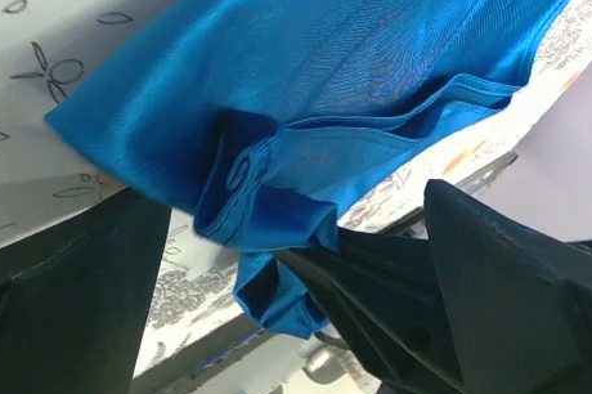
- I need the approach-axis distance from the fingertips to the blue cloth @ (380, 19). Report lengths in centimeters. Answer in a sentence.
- The approach depth from the fingertips to the blue cloth @ (380, 19) is about 4.9 centimeters.
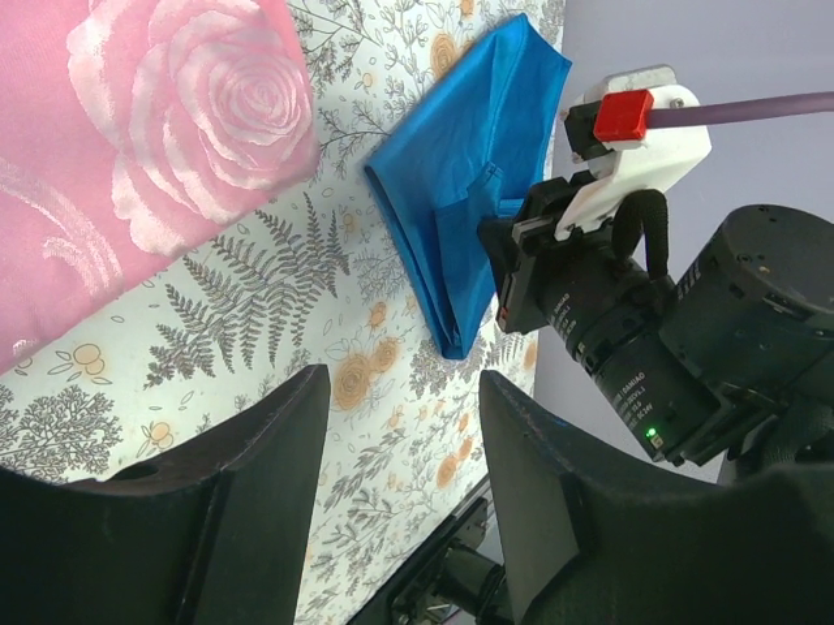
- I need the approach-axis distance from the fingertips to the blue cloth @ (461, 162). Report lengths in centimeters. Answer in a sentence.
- The approach depth from the fingertips to the blue cloth @ (461, 162) is about 31.3 centimeters.
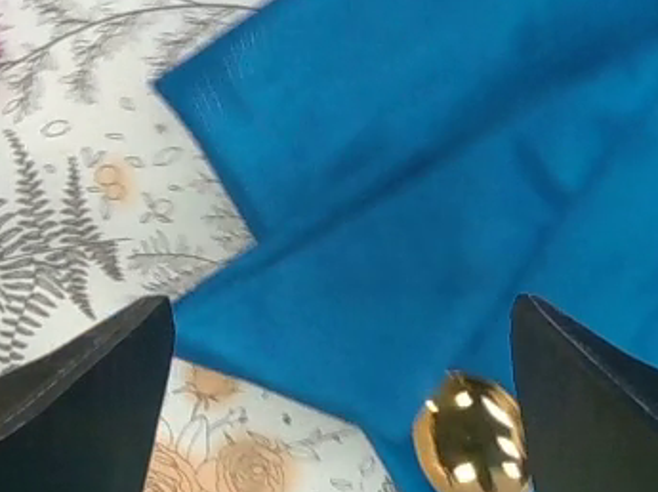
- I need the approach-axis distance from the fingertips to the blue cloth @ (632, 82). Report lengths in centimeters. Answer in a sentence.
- The approach depth from the fingertips to the blue cloth @ (632, 82) is about 10.8 centimeters.
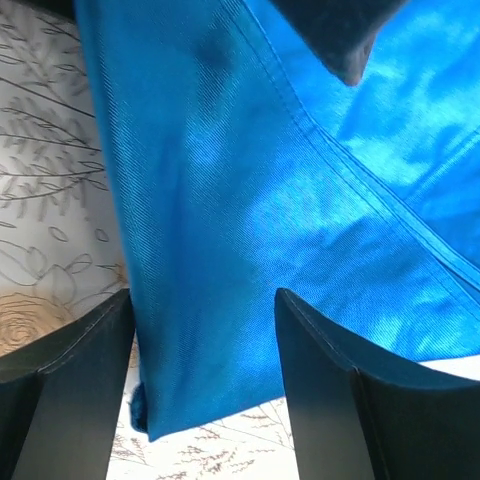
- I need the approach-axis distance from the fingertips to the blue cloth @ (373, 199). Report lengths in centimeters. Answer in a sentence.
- The approach depth from the fingertips to the blue cloth @ (373, 199) is about 4.1 centimeters.
